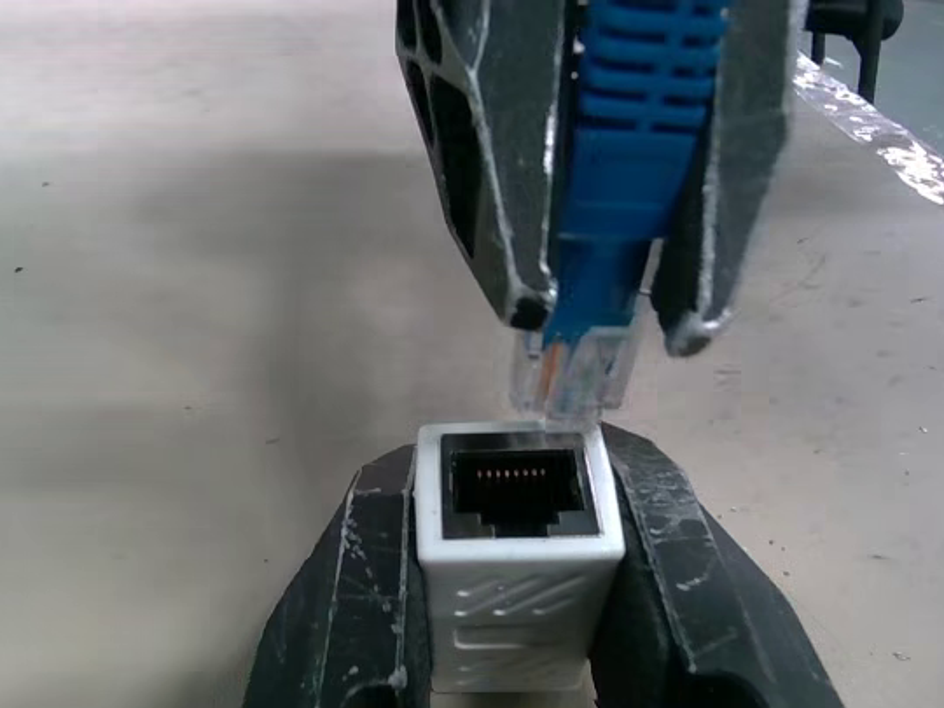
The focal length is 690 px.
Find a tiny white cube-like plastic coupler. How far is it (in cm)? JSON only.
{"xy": [516, 558], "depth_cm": 6.9}
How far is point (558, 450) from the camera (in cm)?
7.8
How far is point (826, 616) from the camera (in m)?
0.092
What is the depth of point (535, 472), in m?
0.079
